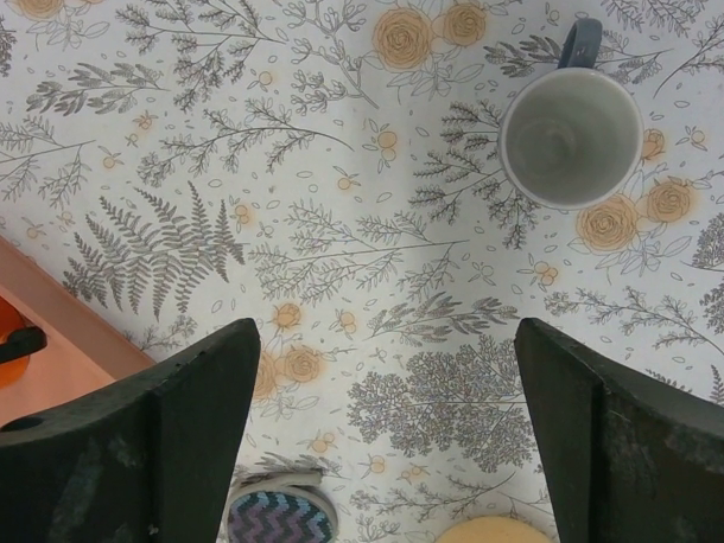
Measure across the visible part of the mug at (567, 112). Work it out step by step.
Actual span ~ 6.6 cm
Edge pixels: (531, 83), (635, 167)
Span in the image = sqrt((635 - 531)**2 + (167 - 83)**2) = 134 px
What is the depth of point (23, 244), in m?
0.397
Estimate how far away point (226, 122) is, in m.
0.360
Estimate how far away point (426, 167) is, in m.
0.349
